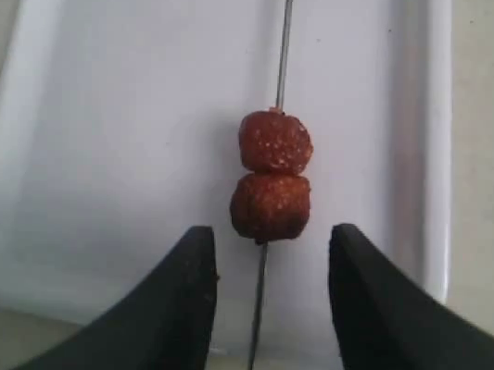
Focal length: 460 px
[request] Would the thin metal skewer seen at (256, 325) remain out ahead of the end effector after it moves 4 cm forward? True or false?
[reply] false
[request] Is the thin metal skewer seen at (256, 325) within 2 cm of the gripper's line of approach? True or false?
[reply] false
[request] Do we move right or left to line up with the white tray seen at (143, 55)?
[reply] left
[request] At what distance from the camera does the white tray appear?
[reply] 19.4 cm
